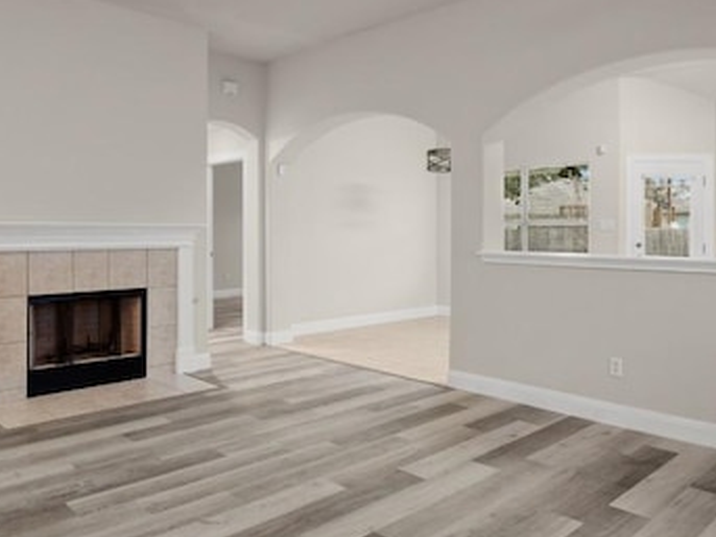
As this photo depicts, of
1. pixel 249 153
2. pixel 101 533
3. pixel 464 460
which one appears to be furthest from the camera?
pixel 249 153

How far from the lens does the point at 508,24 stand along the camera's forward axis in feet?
15.2

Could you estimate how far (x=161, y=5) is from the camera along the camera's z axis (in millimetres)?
4870

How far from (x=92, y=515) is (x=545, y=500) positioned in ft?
6.95

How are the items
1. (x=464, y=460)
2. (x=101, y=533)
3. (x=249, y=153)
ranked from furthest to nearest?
(x=249, y=153), (x=464, y=460), (x=101, y=533)

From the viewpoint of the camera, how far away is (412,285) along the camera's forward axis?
9136 millimetres

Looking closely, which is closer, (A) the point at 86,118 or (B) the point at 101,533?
(B) the point at 101,533

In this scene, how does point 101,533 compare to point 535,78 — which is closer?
point 101,533

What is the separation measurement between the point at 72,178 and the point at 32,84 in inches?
30.2

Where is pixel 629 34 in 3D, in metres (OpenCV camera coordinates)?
(1.71, -1.50, 4.06)

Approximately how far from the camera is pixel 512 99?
4657 mm

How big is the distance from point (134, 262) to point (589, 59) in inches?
149

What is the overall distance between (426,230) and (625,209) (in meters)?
2.87

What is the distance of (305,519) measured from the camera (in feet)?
9.45

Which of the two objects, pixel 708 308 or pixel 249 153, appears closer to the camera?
pixel 708 308

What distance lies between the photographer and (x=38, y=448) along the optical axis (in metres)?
3.59

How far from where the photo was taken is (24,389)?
14.8 feet

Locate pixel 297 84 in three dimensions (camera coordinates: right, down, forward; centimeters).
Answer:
(-65, -194, 640)

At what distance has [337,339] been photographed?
24.0 ft

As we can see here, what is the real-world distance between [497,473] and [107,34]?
4.31 meters

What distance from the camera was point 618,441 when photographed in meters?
4.07

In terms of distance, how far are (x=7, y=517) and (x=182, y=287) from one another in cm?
288

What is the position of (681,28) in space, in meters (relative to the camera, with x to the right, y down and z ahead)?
(1.93, -1.46, 3.85)
